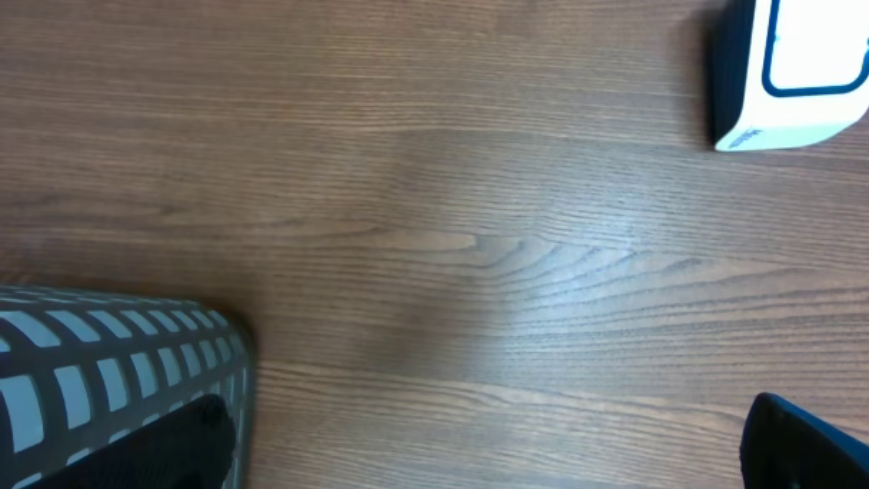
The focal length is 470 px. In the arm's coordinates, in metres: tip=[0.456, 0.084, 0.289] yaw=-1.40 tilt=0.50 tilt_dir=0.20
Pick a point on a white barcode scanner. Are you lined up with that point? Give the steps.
White barcode scanner: at (798, 47)
Spot straight below the gripper: (463, 314)
Error right in the image ≈ 0.224 m
Error up in the image ≈ 0.188 m
Image right, in the arm's axes = (cos(yaw), sin(yaw)) = (cos(-1.40), sin(-1.40)) = (0.170, -0.985)
Image up, in the arm's axes = (-sin(yaw), cos(yaw)) = (0.985, 0.170)
Move = error right · image right + error up · image up = 0.224 · (0.170, -0.985) + 0.188 · (0.985, 0.170) = (0.223, -0.189) m
New position = tip + move = (0.456, 0.084) + (0.223, -0.189) = (0.679, -0.105) m
Length of the move = √(0.223² + (-0.189)²) = 0.292 m
Lined up (within 0.02 m)? 0.292 ≥ 0.02, so no
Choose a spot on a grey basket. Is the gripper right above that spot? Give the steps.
Grey basket: at (112, 356)
Spot straight below the gripper: (463, 314)
Error right in the image ≈ -0.156 m
Error up in the image ≈ -0.007 m
Image right, in the arm's axes = (cos(yaw), sin(yaw)) = (cos(-1.40), sin(-1.40)) = (0.170, -0.985)
Image up, in the arm's axes = (-sin(yaw), cos(yaw)) = (0.985, 0.170)
Move = error right · image right + error up · image up = -0.156 · (0.170, -0.985) + (-0.007) · (0.985, 0.170) = (-0.033, 0.152) m
New position = tip + move = (0.456, 0.084) + (-0.033, 0.152) = (0.423, 0.236) m
Length of the move = √((-0.033)² + 0.152²) = 0.156 m
Lined up (within 0.02 m)? 0.156 ≥ 0.02, so no
